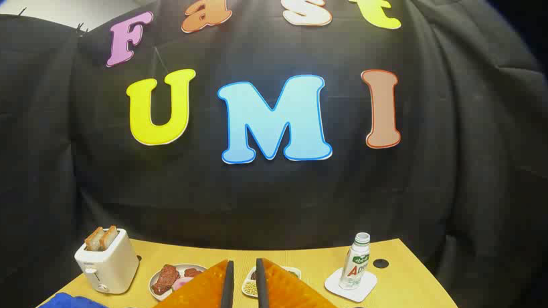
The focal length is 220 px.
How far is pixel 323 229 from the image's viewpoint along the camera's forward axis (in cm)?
58.6

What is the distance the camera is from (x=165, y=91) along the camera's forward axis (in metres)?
0.547

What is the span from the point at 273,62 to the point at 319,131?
24.6 cm

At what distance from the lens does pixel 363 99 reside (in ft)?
1.776

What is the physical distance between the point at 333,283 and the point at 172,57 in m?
0.800

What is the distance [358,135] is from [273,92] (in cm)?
26.4

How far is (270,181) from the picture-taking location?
1.891 feet

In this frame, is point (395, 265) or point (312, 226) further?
point (312, 226)

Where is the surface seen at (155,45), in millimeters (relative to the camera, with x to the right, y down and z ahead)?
(-350, -400, 513)

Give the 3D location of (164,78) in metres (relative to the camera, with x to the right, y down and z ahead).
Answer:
(-0.312, -0.263, 0.538)

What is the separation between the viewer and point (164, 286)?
0.325m

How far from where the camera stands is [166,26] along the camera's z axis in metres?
0.500

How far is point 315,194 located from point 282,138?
19.6 cm

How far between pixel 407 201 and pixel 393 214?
67 millimetres

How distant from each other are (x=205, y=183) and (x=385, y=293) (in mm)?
571

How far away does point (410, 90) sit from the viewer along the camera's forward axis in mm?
536

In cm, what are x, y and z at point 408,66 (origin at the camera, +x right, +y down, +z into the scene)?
(44.5, -33.1, 53.6)

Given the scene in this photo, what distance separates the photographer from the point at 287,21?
50.9 cm

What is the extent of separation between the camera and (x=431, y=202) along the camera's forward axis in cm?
57.0
